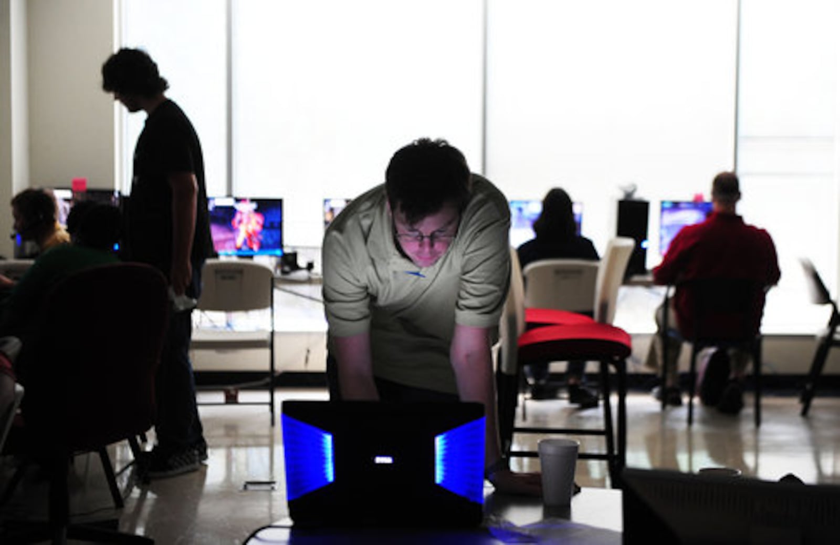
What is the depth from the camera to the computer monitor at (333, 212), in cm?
721.9
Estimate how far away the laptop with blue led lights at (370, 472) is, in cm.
175.9
